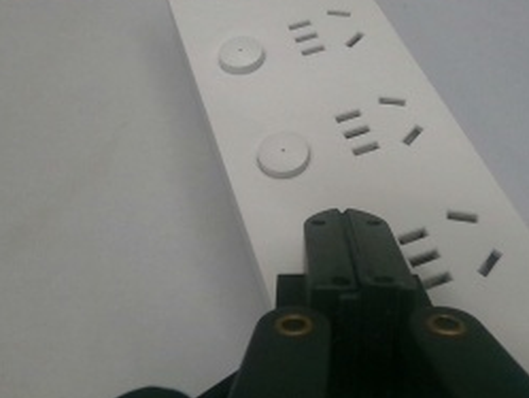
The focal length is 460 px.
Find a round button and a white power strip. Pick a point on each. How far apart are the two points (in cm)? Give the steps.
Round button: pixel (285, 154), depth ≈ 12.7 cm
White power strip: pixel (340, 137), depth ≈ 13.0 cm
Gap across the image ≈ 1.6 cm
Depth gap = 13.0 − 12.7 = 0.3 cm
Straight-line distance = √(gap across the image² + depth gap²) = √(1.6² + 0.3²) = 1.6 cm
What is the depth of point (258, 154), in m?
0.129
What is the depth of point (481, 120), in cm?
17.3
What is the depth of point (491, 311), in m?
0.087
